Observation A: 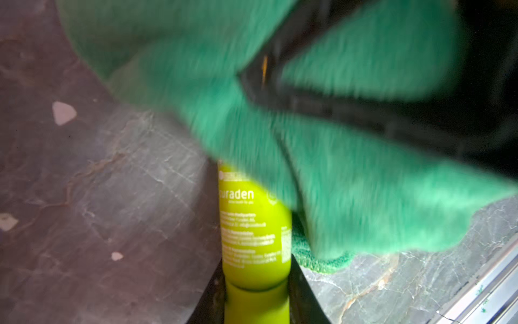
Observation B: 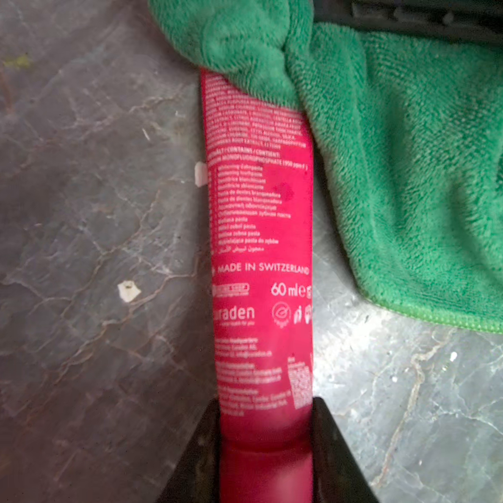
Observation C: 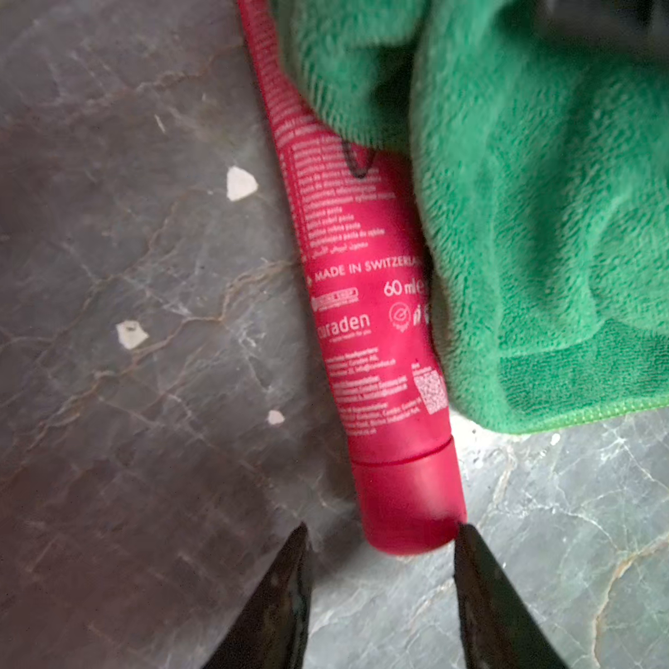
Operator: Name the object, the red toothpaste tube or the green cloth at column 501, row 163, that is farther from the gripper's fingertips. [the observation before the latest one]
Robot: the green cloth
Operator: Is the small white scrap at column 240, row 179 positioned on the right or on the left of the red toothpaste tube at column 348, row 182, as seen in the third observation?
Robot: left
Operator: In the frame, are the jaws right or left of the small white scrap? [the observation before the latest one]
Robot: right
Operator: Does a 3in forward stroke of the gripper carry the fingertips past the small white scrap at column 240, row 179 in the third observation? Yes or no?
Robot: yes
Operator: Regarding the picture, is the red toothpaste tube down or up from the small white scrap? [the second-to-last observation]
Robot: up
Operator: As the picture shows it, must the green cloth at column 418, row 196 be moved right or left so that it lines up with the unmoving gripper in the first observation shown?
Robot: left
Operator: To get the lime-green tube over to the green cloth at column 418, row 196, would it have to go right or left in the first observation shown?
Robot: right
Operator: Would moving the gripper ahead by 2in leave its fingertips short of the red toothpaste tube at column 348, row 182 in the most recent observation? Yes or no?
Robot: no
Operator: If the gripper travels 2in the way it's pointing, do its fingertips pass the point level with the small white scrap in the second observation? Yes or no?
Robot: yes
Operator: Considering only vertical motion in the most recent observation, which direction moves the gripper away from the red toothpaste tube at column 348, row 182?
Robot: down
